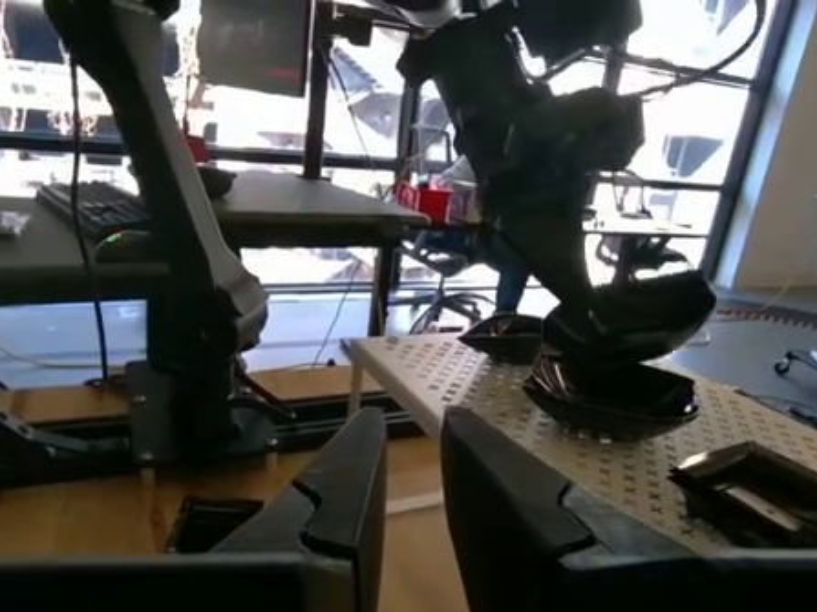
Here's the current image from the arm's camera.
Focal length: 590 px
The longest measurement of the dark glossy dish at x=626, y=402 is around 9.0 cm.
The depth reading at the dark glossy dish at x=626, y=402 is 31.6 cm.
